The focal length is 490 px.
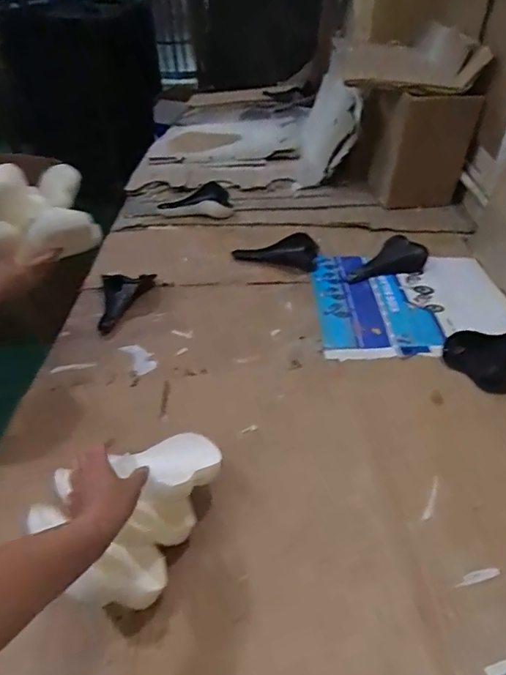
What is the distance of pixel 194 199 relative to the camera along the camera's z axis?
1661 mm

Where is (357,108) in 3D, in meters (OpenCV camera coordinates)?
(0.360, -0.787, 1.671)

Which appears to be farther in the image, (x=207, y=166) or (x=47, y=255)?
(x=207, y=166)

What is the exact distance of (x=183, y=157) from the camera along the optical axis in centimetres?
193.6

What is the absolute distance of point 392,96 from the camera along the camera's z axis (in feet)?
5.102

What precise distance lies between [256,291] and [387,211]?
2.069 feet

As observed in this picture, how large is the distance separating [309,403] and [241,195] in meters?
0.952

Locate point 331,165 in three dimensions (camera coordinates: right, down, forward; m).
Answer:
(0.285, -0.628, 1.771)

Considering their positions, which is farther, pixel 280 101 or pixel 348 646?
pixel 280 101

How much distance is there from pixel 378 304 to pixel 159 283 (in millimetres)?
602

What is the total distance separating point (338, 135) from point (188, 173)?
1.998ft

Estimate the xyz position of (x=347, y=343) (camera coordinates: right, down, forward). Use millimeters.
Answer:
(221, 14, 1141)

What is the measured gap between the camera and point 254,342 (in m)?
1.129

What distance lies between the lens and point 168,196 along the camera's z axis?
1747 mm

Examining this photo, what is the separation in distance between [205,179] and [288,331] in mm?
890

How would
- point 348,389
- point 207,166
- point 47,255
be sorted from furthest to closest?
point 207,166 → point 348,389 → point 47,255

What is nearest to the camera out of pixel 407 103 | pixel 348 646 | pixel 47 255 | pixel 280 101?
pixel 348 646

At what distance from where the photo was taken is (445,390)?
1.034 m

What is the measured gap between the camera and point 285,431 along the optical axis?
104.7cm

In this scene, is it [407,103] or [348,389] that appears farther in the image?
[407,103]

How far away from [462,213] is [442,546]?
1.177 m

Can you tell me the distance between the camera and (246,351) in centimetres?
110.4

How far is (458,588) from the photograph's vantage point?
0.701m
